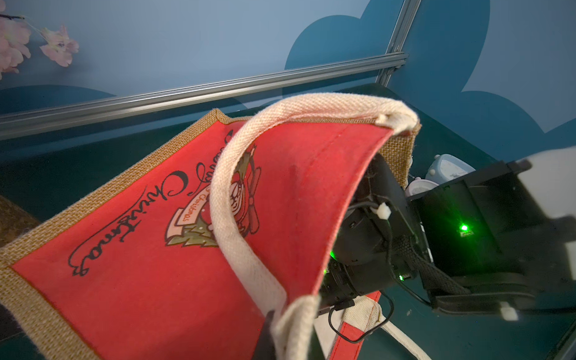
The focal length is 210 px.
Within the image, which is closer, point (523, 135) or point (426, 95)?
point (523, 135)

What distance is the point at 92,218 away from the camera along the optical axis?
0.186 meters

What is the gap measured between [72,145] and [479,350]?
0.790m

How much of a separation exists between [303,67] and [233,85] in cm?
21.0

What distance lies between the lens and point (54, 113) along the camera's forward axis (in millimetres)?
388

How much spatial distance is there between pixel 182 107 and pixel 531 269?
0.588m

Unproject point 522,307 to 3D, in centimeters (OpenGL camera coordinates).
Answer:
(12.9, -6.5, -11.2)

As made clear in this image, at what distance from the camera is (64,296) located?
14.2cm

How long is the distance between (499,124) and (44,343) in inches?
32.68

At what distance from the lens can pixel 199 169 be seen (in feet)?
0.739

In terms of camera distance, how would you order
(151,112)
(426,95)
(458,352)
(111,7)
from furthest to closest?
(426,95), (151,112), (111,7), (458,352)

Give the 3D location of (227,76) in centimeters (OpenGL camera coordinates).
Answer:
(-14.7, 23.3, -52.1)

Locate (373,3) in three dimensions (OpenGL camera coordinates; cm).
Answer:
(22.7, 43.5, -57.8)

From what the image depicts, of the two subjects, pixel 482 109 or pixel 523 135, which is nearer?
pixel 523 135

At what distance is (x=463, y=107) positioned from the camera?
0.592 metres

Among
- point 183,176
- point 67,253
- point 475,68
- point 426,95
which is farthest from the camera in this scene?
point 426,95

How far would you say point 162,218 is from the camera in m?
0.189

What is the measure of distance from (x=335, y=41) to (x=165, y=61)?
0.430 meters

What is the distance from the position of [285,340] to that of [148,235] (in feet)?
0.525

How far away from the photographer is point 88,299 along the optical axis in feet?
0.464

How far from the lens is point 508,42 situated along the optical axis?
0.490 meters

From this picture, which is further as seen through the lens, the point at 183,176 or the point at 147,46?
the point at 147,46

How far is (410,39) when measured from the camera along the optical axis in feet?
2.134
